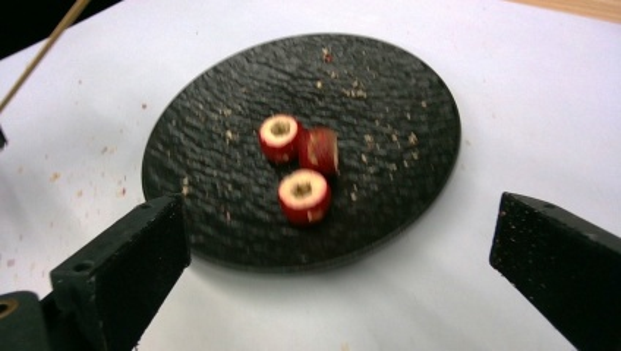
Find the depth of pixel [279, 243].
16.7 cm
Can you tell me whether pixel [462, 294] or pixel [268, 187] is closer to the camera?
pixel [462, 294]
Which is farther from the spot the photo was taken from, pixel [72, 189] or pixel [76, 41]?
pixel [76, 41]
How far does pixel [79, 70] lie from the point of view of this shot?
35.1 cm
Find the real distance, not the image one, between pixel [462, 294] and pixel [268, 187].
12.1 cm
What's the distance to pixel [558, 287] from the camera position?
7.3 cm
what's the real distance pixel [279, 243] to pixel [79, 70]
33.8 cm
